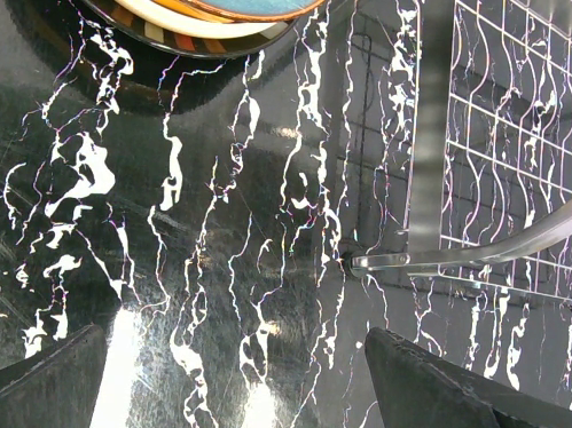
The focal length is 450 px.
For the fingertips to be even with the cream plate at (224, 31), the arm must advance 217 mm.
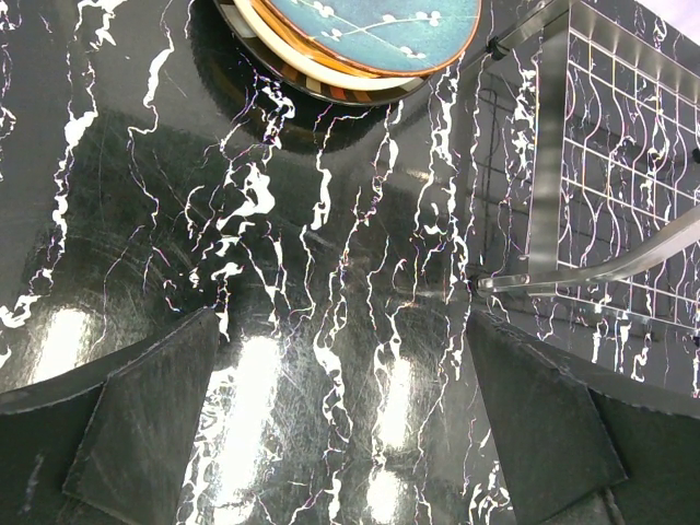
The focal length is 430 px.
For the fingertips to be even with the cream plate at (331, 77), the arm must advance 225 mm.
